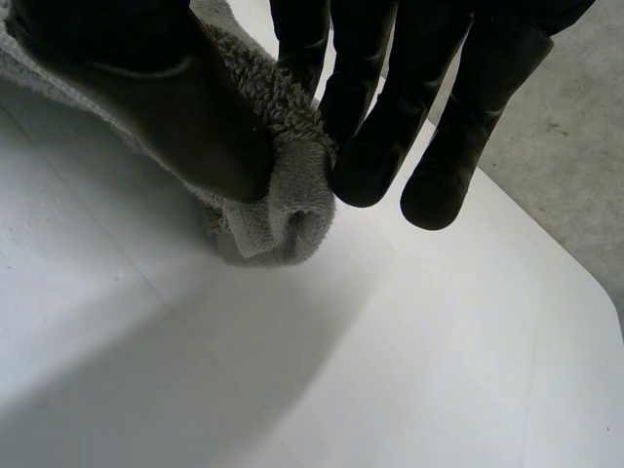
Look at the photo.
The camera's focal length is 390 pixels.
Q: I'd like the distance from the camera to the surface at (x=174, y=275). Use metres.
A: 0.179 m from the camera.
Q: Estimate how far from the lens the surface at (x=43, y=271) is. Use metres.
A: 0.149 m from the camera.
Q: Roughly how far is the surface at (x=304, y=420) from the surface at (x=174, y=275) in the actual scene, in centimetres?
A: Roughly 8.9 cm in a straight line.
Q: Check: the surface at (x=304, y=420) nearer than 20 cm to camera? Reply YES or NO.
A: YES
